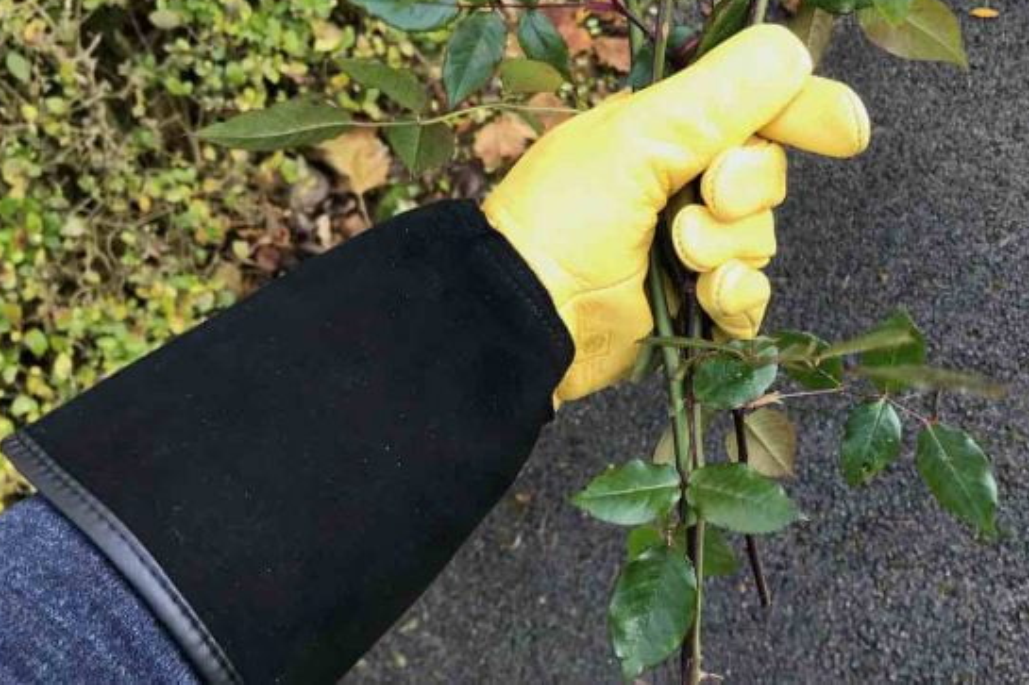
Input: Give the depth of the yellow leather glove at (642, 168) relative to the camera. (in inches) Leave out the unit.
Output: 23.9
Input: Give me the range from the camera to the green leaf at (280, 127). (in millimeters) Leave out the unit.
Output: 563
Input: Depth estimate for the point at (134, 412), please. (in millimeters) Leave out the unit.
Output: 528
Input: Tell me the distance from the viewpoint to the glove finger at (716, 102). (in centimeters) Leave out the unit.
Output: 59.1
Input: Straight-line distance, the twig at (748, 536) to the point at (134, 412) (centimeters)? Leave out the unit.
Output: 24.7
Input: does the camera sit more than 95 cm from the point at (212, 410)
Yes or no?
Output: No
